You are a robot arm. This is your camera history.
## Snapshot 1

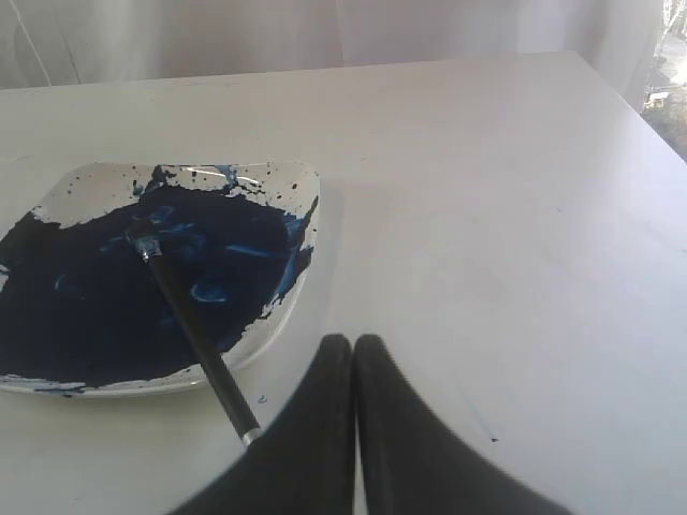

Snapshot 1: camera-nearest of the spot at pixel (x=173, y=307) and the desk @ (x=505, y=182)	the spot at pixel (x=173, y=307)
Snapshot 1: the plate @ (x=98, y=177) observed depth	47.3 cm
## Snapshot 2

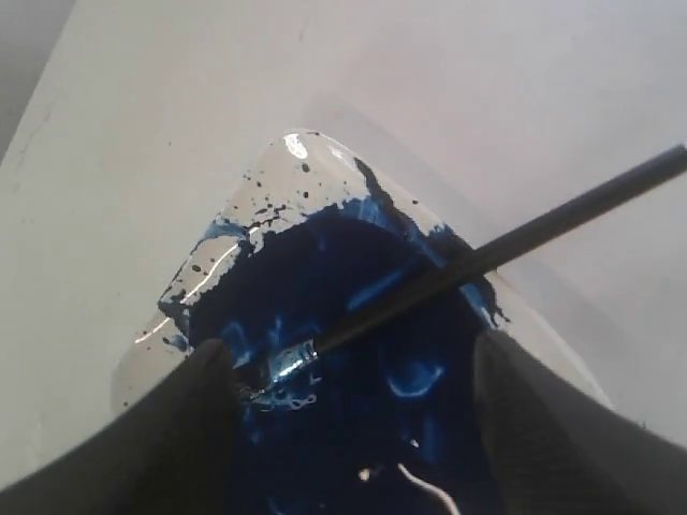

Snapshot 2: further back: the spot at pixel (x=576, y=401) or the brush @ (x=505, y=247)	the brush @ (x=505, y=247)
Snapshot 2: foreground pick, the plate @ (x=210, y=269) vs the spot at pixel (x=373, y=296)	the spot at pixel (x=373, y=296)
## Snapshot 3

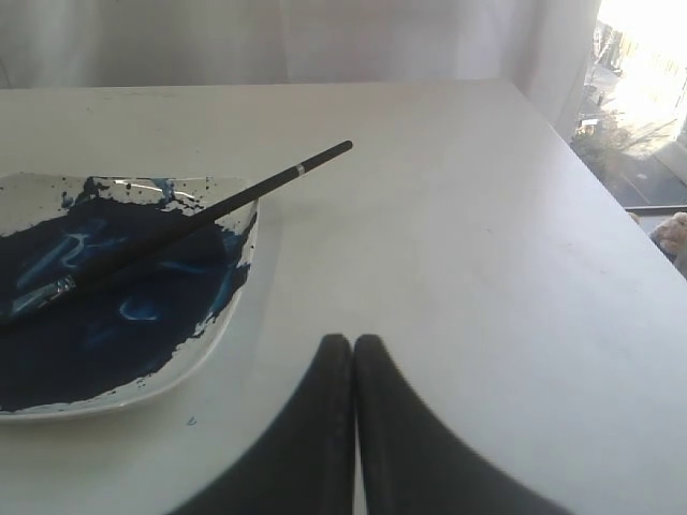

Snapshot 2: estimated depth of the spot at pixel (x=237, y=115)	34.7 cm
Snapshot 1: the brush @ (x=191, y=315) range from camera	34.5 cm
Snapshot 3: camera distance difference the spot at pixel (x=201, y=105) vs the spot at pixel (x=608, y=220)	20.0 cm
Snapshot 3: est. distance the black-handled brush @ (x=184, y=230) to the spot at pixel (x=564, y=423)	27.9 cm
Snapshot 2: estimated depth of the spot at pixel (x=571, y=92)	23.8 cm
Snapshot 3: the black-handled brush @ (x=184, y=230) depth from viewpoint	39.3 cm
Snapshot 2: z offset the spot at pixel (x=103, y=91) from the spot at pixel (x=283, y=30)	9.6 cm
